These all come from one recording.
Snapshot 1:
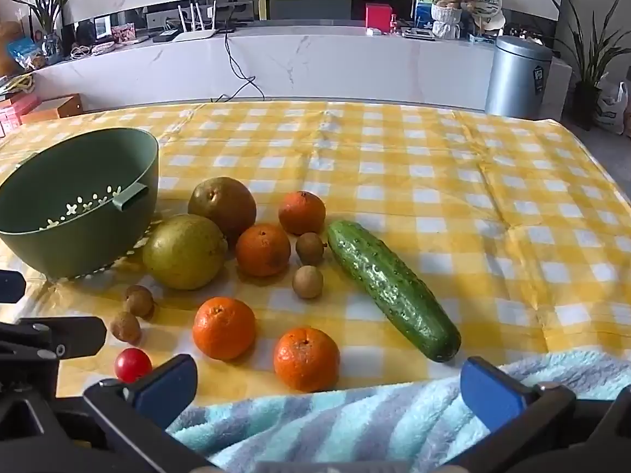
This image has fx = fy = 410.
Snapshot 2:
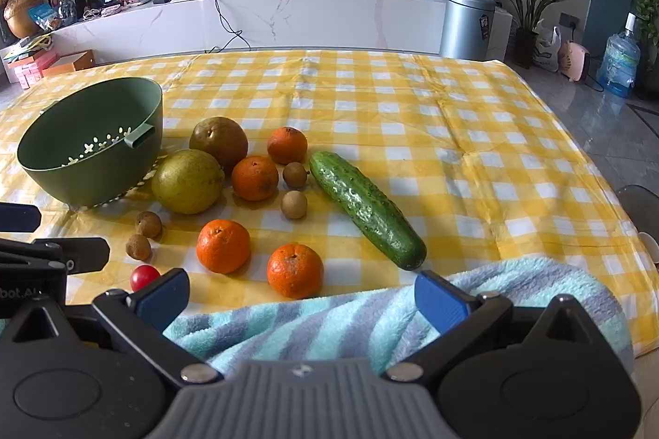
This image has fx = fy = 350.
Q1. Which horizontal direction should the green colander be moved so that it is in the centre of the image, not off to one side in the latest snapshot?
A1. right

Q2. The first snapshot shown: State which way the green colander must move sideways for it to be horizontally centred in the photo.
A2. right

